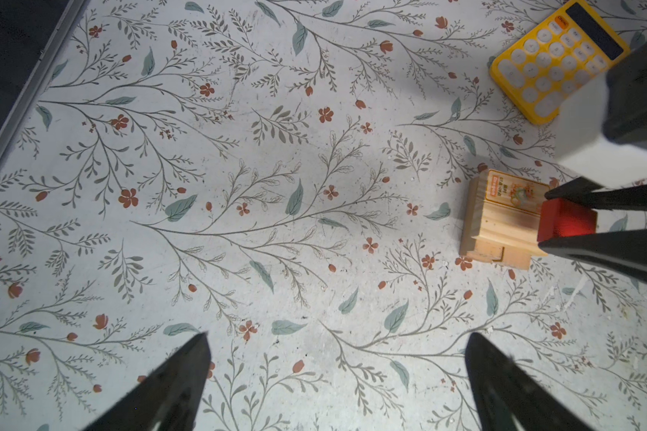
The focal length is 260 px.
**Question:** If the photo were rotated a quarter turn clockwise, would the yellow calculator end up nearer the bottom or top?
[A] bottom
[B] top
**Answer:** [A] bottom

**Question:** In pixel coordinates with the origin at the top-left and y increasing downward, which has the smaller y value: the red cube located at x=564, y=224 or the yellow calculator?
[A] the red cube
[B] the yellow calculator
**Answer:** [B] the yellow calculator

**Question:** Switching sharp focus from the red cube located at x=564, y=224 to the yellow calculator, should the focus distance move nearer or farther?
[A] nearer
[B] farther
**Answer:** [B] farther

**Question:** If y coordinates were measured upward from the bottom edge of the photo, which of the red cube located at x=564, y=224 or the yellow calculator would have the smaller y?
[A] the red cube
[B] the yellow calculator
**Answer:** [A] the red cube

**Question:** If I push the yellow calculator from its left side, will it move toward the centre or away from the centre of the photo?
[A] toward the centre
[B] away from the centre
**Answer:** [B] away from the centre

